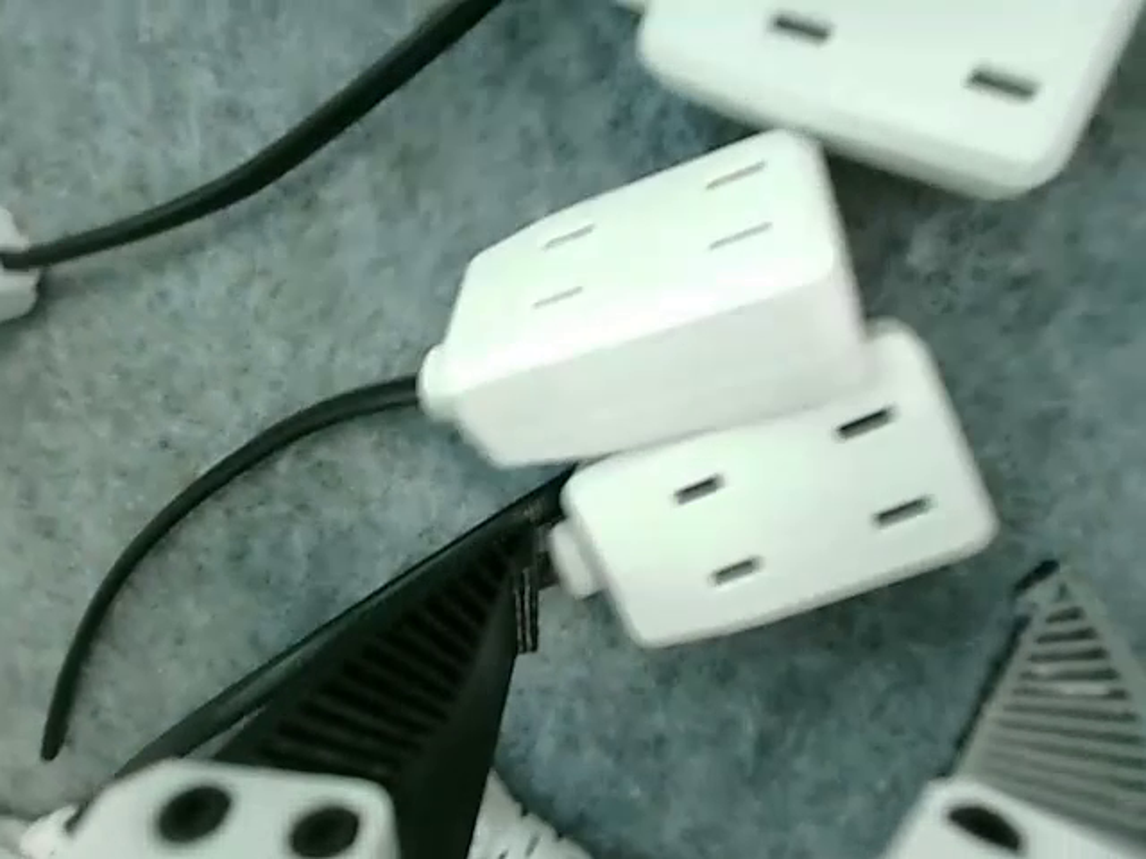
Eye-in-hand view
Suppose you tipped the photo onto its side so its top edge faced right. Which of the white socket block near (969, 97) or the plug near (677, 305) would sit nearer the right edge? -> The white socket block
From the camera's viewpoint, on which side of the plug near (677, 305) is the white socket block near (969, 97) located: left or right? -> Right
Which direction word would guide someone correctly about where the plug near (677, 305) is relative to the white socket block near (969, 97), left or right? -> Left
